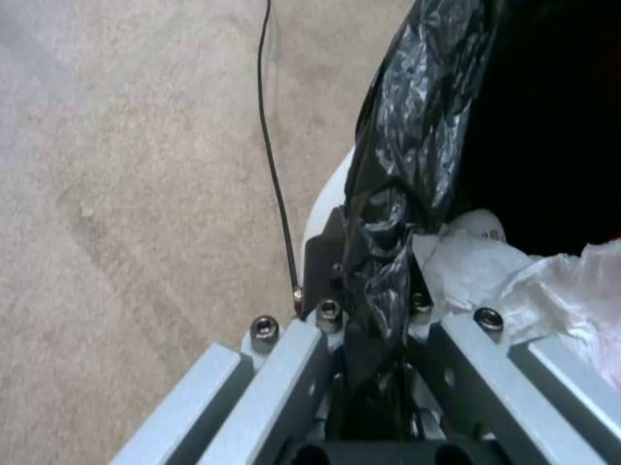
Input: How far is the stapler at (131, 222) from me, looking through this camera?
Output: I don't see the stapler anywhere in the frame.
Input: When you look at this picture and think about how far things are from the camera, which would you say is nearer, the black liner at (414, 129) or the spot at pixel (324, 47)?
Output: It looks like the black liner at (414, 129) is nearer.
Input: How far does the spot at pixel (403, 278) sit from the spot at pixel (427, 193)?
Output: Close to 0.9 inches.
